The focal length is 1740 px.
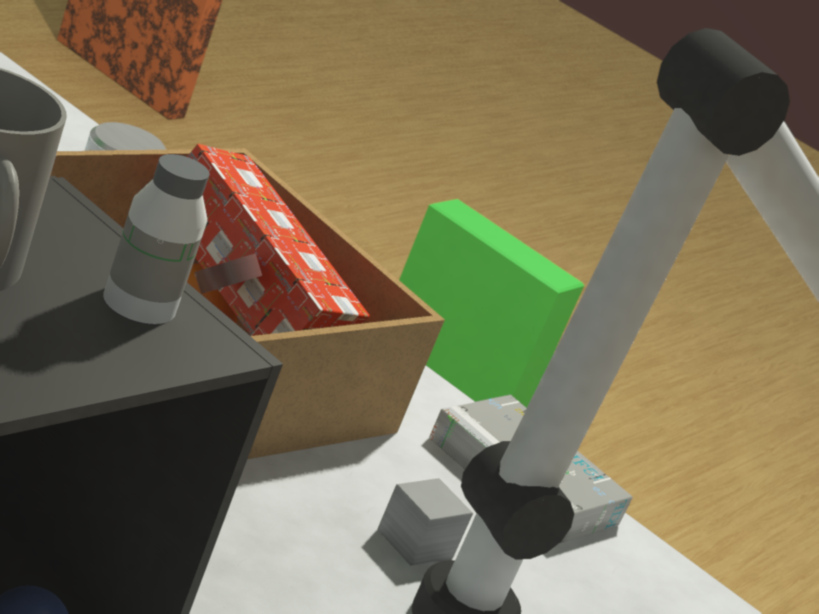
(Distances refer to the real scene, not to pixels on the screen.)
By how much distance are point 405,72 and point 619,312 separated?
4.062 meters

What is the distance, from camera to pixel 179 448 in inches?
43.35

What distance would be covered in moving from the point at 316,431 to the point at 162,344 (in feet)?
1.515

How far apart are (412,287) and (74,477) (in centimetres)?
181.3

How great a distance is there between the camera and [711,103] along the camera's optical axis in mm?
1101

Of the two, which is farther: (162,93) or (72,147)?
(162,93)

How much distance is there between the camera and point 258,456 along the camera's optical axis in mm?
1431

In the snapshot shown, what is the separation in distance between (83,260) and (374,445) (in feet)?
1.632

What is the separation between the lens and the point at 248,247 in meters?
1.480

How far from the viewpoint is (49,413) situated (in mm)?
914

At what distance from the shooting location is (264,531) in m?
1.344

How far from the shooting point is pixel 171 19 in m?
4.188

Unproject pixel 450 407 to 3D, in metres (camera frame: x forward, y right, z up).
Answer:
(1.551, 0.037, -0.089)

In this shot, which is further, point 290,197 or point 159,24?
point 159,24

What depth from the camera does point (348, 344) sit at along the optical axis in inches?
56.07

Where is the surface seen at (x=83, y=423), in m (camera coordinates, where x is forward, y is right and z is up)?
(1.161, -0.217, -0.078)

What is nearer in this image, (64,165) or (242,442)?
(242,442)
